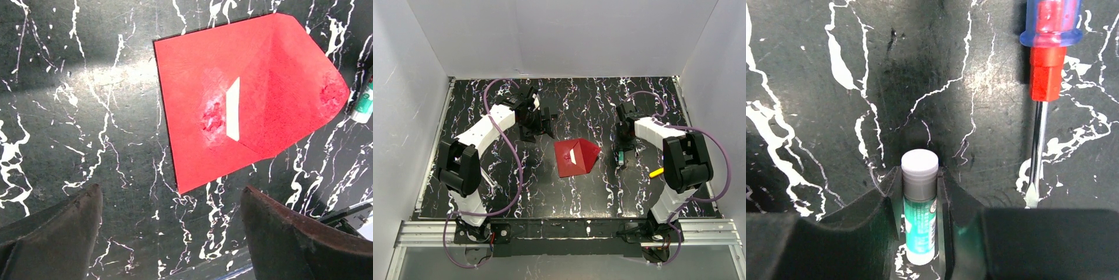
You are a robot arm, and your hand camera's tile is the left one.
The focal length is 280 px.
Query: In which lateral direction, left or right, does the thin white strip at (233, 110) sit relative to the gripper?
[1] right
[2] left
Result: [1]
